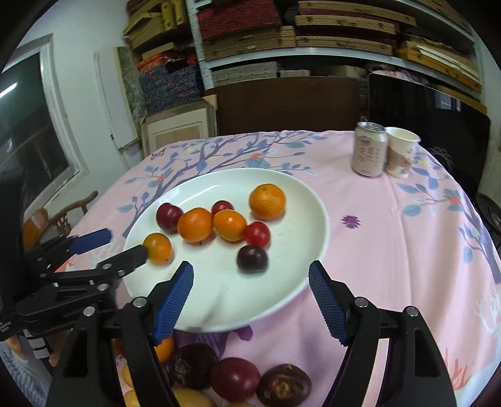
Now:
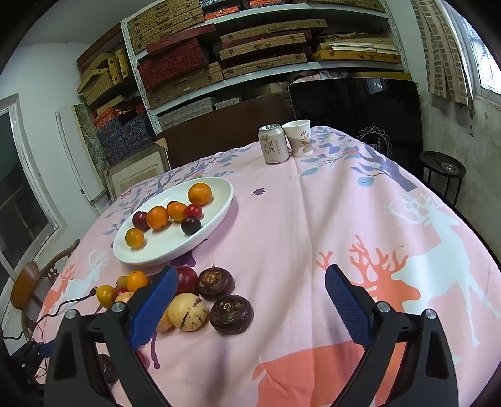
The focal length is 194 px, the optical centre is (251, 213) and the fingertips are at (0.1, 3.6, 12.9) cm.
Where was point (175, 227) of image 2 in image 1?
[222, 247]
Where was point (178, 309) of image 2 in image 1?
out of view
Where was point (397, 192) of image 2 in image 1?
[488, 281]
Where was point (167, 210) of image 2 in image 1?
[214, 220]
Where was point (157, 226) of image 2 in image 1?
[194, 240]
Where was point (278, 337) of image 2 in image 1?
out of view
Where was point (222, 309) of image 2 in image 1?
out of view
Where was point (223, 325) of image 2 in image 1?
out of view
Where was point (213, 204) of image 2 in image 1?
[286, 224]
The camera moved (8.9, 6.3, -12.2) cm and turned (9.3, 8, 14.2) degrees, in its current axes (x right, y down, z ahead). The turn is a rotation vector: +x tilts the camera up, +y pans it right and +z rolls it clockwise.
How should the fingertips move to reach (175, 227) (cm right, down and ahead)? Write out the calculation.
Match in image 1: (222, 247)
Lens distortion: small
Without the rotation = (222, 247) rotated by (-9.3, -8, -14.2) degrees = (206, 292)
Disparity in y = 292 - 227 = 65 px
Pixels from centre = 292 - 213 = 79 px
Depth = (focal length * move down - pixels from centre * move ahead) / disparity = (194 * 6.3 - 79 * (-12.2)) / 65 = (1222.2 - (-963.8)) / 65 = 2186 / 65 = 33.6 cm
Right of the camera: about -14.0 cm
Down from the camera: about 2.4 cm
From the fingertips = (right, down, depth) - fingertips = (-14.0, 2.4, 33.6) - (0.1, 3.6, 12.9) = (-14.1, -1.2, 20.7) cm
Between the fingers? no
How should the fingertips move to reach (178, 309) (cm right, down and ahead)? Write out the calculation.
Match in image 1: out of view, so can't triangulate
Estimated depth: about 16.1 cm
Right of the camera: about -7.0 cm
Down from the camera: about 9.3 cm
From the fingertips = (right, down, depth) - fingertips = (-7.0, 9.3, 16.1) - (0.1, 3.6, 12.9) = (-7.1, 5.7, 3.2) cm
Between the fingers? no
